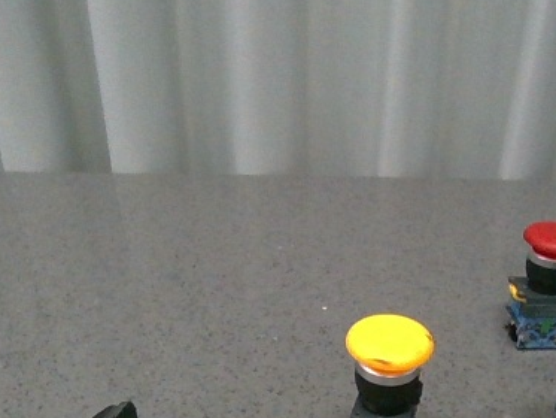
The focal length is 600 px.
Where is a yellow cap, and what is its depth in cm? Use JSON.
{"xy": [391, 345], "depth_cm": 26.1}
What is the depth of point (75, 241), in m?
0.52
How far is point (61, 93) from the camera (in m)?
0.67
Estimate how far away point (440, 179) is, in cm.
68.5
